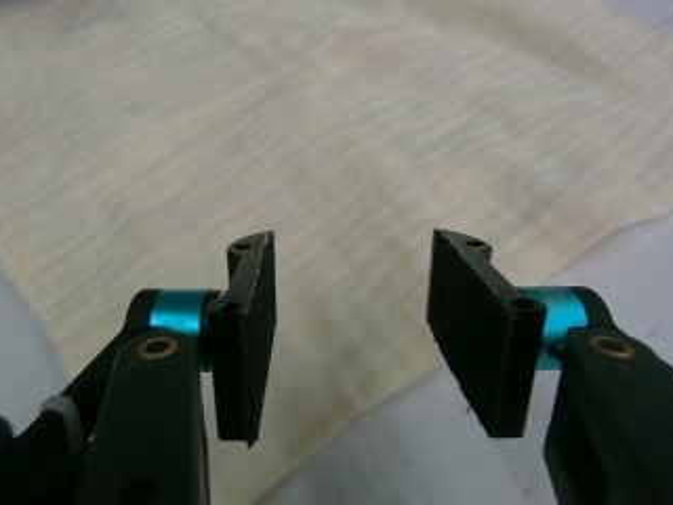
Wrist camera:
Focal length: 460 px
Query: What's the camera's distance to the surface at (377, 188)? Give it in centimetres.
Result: The depth is 17.4 centimetres.
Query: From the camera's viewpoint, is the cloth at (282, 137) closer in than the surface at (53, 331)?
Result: nope
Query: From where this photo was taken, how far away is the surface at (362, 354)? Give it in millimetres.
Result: Approximately 139 millimetres.
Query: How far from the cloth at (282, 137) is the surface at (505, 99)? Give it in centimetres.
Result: Around 9.6 centimetres, point to point.
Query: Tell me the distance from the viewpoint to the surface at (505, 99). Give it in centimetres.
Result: The depth is 19.9 centimetres.
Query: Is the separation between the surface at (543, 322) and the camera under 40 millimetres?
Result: nope
